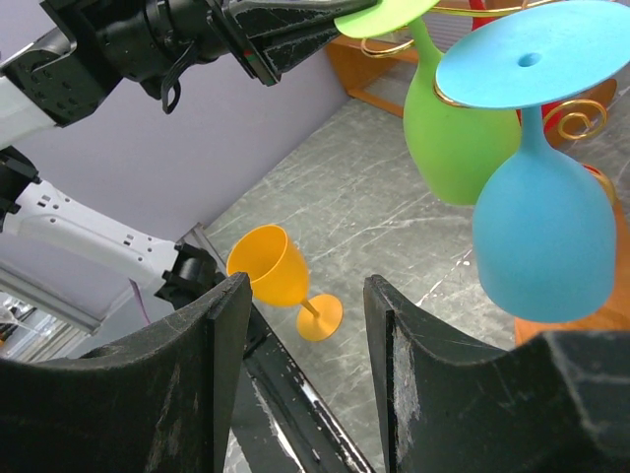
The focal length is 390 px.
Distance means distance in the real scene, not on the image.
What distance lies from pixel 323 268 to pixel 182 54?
40.5 centimetres

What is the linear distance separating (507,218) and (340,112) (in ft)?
2.407

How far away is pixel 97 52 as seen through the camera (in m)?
0.284

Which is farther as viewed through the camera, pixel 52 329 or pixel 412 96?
pixel 52 329

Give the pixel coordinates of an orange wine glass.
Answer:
[271,264]

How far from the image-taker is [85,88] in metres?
0.296

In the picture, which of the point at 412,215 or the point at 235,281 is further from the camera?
the point at 412,215

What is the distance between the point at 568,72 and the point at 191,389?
0.165 meters

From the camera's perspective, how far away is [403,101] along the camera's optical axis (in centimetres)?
80.3

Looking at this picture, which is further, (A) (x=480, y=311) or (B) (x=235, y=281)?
(A) (x=480, y=311)

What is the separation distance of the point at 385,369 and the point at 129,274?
50.7cm

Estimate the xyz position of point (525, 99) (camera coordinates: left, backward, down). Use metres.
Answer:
(-0.077, -0.145, -0.051)

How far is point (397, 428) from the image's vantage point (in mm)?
86

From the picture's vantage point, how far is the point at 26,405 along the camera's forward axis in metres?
0.040

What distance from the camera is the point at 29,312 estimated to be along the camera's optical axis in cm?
92.4

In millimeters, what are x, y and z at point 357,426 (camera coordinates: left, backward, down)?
(-41, -442, 221)

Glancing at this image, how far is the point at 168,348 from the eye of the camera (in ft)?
0.251

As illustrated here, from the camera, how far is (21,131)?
0.347m
